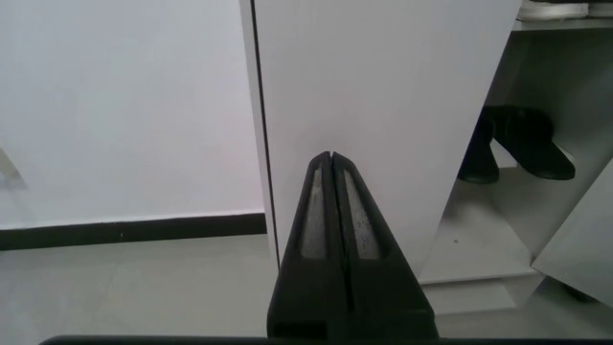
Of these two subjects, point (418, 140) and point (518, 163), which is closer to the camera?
point (418, 140)

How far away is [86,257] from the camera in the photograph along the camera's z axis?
0.803m

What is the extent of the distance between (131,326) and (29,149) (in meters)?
0.430

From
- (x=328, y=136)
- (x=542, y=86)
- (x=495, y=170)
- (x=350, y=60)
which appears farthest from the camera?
(x=542, y=86)

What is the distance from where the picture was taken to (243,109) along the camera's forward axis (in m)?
0.632

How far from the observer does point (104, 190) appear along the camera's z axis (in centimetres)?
73.3

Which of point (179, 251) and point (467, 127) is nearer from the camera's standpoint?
point (467, 127)

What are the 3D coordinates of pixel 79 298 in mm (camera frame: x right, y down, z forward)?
(-526, 283, 729)

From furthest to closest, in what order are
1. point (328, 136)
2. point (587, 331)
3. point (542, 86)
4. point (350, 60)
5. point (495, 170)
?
point (587, 331), point (542, 86), point (495, 170), point (328, 136), point (350, 60)

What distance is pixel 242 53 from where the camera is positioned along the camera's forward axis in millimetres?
562

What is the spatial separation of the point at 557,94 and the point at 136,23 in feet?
2.380

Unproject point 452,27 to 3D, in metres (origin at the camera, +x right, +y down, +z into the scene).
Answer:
(0.136, -0.140, 0.295)

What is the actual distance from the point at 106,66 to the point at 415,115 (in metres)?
0.541

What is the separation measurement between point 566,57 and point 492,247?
36.9 cm

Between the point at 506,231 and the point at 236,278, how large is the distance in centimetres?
61.5

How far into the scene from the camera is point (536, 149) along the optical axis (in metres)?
0.510

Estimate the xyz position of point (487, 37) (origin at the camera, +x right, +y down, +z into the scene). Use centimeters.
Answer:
(17.5, -13.4, 30.5)

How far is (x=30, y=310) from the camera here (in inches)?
28.08

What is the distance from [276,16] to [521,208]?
0.629 metres

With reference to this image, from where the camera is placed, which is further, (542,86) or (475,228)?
(475,228)

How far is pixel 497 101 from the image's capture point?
664 mm

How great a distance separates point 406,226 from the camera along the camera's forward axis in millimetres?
470

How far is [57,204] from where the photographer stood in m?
0.749
